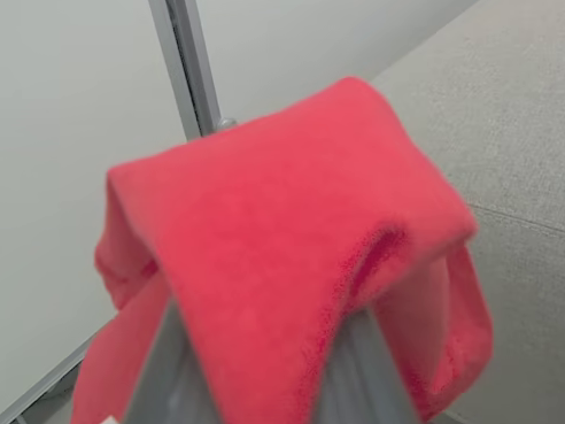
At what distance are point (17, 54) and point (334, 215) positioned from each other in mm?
591

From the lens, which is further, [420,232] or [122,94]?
[122,94]

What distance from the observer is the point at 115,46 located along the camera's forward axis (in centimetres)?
65.7

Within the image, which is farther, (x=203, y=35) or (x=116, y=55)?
(x=203, y=35)

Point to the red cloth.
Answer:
(280, 226)

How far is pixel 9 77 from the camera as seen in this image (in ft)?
1.885

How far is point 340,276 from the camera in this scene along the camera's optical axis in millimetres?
77

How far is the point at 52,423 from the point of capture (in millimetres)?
757

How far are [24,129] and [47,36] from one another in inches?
4.16

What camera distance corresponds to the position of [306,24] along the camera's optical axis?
915 mm

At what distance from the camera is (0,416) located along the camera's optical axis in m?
0.706

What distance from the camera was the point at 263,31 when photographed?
0.843 m

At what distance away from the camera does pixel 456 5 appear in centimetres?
132.4

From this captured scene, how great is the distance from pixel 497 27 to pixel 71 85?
1.657 ft

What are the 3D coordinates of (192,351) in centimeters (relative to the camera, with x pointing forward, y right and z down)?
(7.3, -1.1, 1.7)

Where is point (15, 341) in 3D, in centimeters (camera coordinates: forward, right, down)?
(68.7, -31.5, 15.2)

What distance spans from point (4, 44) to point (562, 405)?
1.971 feet

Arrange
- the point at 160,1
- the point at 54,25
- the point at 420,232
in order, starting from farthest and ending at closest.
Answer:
the point at 160,1 → the point at 54,25 → the point at 420,232
